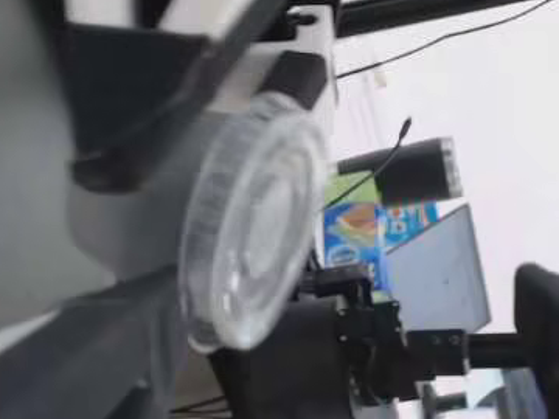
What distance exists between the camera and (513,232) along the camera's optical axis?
5.465ft

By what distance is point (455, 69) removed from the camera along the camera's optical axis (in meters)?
1.557

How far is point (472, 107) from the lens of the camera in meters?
1.581

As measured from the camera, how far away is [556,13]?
1.521 metres

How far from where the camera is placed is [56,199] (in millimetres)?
492

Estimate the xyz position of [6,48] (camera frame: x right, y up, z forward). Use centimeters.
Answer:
(-12.4, 7.3, 46.9)

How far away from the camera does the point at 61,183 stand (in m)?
0.499

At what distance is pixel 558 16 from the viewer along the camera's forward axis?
152.3 centimetres

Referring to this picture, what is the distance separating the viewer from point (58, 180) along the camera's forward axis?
0.498 metres

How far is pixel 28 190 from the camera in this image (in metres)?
0.462
